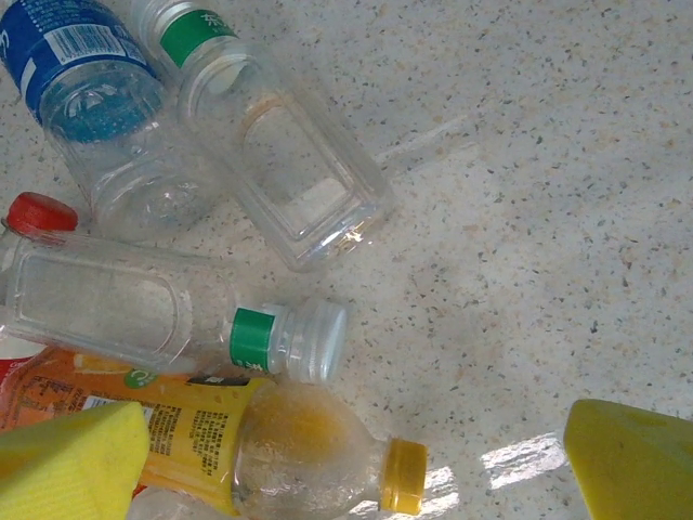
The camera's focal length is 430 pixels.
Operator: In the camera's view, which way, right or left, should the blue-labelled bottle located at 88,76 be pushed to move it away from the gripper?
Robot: left
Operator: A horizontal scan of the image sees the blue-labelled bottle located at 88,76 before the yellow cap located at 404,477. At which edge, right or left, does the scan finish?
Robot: right
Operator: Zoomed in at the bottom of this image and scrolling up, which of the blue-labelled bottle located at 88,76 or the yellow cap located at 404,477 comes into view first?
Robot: the yellow cap
